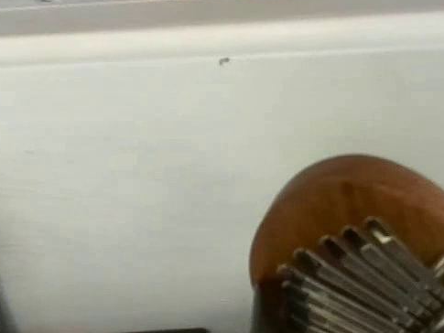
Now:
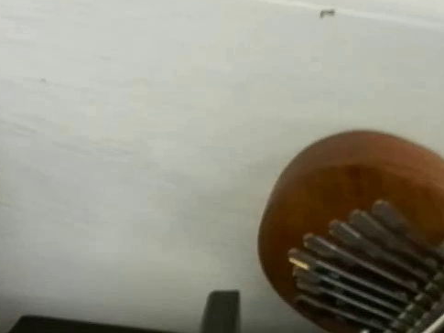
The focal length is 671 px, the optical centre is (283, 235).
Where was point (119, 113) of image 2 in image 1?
[92, 165]
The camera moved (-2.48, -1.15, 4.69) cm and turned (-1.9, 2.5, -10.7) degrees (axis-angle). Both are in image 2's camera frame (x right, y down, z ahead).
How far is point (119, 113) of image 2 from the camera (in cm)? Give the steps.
In image 1: (92, 165)
Lens distortion: small
With the camera's turn undone = (92, 165) rotated by (1.9, -2.5, 10.7) degrees = (78, 104)
Parallax in x = 78 − 119 = -41 px
Pixels from centre = 78 − 283 = -205 px
Depth = (focal length × move right − pixels from centre × move ahead) ÷ parallax = (671 × (-2.48) − (-205) × 4.69) ÷ (-41) = (-1664.08 − (-961.45)) ÷ (-41) = -702.63 ÷ (-41) = 17.1 cm
